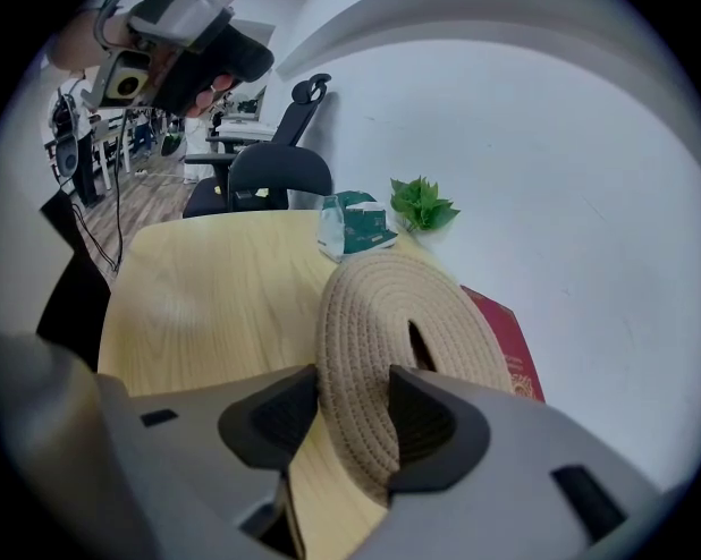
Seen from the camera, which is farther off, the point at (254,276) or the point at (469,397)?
point at (254,276)
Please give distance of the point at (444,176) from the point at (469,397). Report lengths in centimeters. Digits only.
47.2
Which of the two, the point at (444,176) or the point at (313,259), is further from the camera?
point at (444,176)
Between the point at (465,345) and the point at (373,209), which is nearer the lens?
point at (465,345)
